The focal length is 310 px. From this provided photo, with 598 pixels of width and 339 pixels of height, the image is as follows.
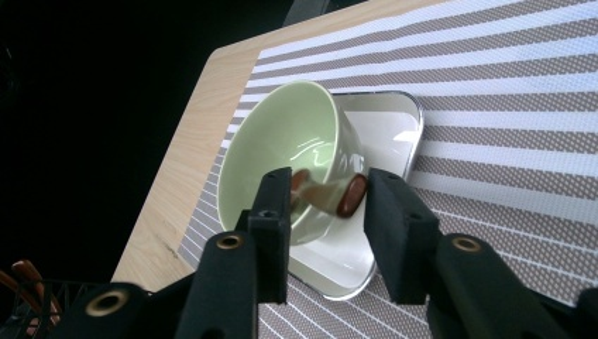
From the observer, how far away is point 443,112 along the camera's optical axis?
0.690ft

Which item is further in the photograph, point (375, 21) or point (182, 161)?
point (182, 161)

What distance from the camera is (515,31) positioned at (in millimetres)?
195

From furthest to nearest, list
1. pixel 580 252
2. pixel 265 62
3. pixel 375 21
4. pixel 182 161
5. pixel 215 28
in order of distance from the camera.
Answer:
pixel 215 28
pixel 182 161
pixel 265 62
pixel 375 21
pixel 580 252

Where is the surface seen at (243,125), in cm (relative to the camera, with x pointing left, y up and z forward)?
(4.6, 3.7, 25.8)

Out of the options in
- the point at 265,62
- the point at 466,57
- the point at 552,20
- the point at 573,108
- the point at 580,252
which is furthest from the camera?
the point at 265,62

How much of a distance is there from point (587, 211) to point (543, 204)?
0.016 metres

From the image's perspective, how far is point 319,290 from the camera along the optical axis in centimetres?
21.2

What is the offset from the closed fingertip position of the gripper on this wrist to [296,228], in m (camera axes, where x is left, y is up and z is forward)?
(0.010, -0.027, 0.065)

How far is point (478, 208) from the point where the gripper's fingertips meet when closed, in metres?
0.114

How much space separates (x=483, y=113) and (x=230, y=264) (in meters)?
0.191

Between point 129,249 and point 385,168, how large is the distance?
0.501 metres

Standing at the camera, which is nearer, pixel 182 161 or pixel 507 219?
pixel 507 219

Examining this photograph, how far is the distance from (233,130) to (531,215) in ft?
1.117

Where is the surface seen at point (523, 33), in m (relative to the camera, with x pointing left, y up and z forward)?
(-0.141, 0.085, 0.191)

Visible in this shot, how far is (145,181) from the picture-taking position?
1.071 m

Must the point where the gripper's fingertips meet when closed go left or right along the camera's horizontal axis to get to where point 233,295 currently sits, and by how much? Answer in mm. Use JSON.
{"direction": "left", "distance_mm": 20}

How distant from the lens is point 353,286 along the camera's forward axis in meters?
0.207

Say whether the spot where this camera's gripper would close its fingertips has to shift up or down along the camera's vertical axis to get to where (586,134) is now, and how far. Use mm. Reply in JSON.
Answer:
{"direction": "up", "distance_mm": 24}

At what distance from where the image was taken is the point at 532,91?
0.176m

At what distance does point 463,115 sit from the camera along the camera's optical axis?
0.199 meters

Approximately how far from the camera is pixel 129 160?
1.028 m

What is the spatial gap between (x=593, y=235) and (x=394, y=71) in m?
0.169

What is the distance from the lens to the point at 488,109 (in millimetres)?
190

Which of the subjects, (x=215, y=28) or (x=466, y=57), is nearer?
(x=466, y=57)

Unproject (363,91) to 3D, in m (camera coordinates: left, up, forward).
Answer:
(-0.057, 0.069, 0.270)

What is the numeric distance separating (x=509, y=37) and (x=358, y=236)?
0.164m
